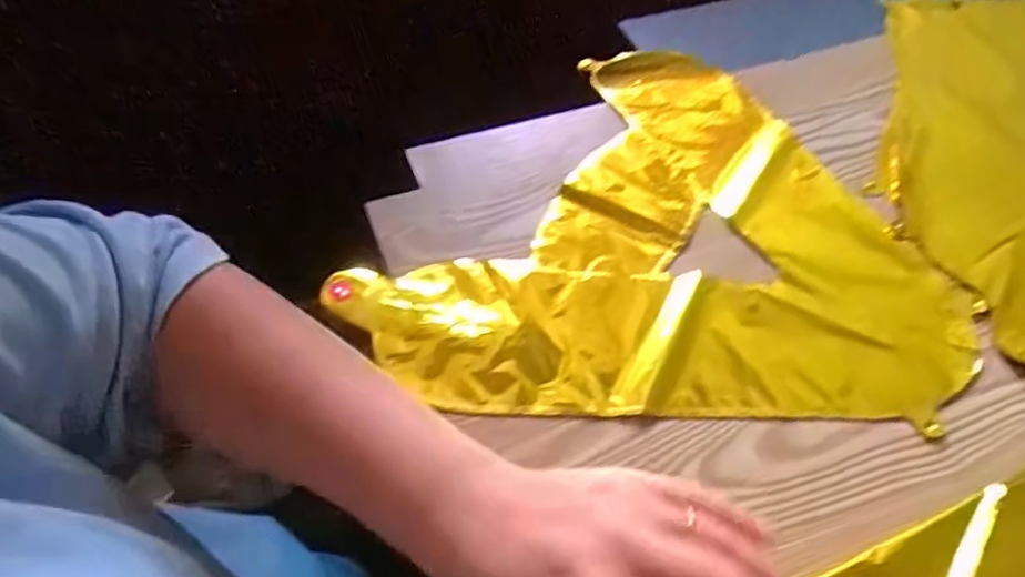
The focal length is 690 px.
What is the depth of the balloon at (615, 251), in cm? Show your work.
Edge pixels: (319, 300), (977, 333)
Real size ≈ 44.0 cm
Size in the image = √((977 − 319)² + (333 − 300)²) = 659 px
Depth = focal length × real size / size in the image = 690 × 44.0 / 659 = 46.1 cm
